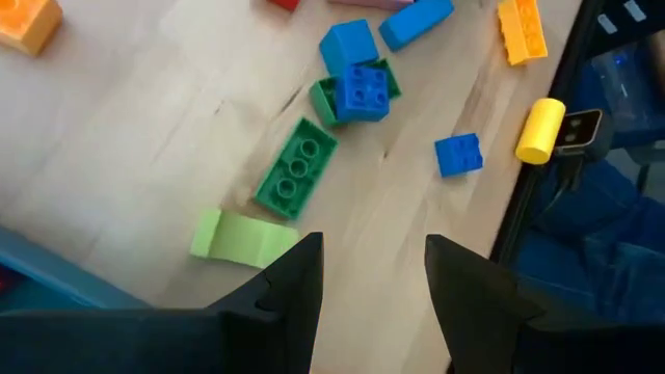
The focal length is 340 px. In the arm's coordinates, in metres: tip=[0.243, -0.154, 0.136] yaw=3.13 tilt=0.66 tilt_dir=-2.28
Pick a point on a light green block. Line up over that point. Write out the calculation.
Light green block: at (241, 238)
Spot straight below the gripper: (269, 243)
Offset right in the picture ≈ -0.017 m
Offset up in the picture ≈ 0.004 m
Picture right, in the arm's axes = (cos(yaw), sin(yaw)) = (cos(3.13), sin(3.13)) = (-1.000, 0.012)
Picture up, in the arm's axes = (-sin(yaw), cos(yaw)) = (-0.012, -1.000)
Move = offset right * picture right + offset up * picture up = -0.017 * (-1.000, 0.012) + 0.004 * (-0.012, -1.000) = (0.017, -0.004) m
New position = tip + move = (0.243, -0.154) + (0.017, -0.004) = (0.260, -0.158) m
Length of the move = sqrt(0.017^2 + (-0.004)^2) = 0.017 m
Already lined up (within 0.02 m)? 0.017 < 0.02, so yes
